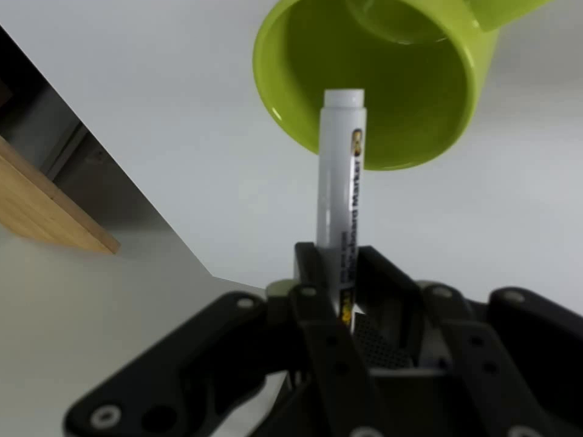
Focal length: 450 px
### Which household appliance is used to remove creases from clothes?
An iron

### Where along the depth axis is the white marker @ (340,158), counting from the camera? Answer in a sentence.
In camera coordinates, the white marker @ (340,158) has a depth of 15.0 centimeters.

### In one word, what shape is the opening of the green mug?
Round

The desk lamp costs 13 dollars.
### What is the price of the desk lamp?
13 dollars

### The surface at (373,25) nearer to the lens than the surface at (209,162)?
yep

### What's the camera-distance offset of the surface at (180,287) beyond the surface at (302,263)? Answer in a sentence.
The camera's distance to the surface at (180,287) is greater than its distance to the surface at (302,263) by 85.6 centimeters.

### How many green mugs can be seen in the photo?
There is one green mug.

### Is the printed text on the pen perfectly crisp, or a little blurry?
A little blurry

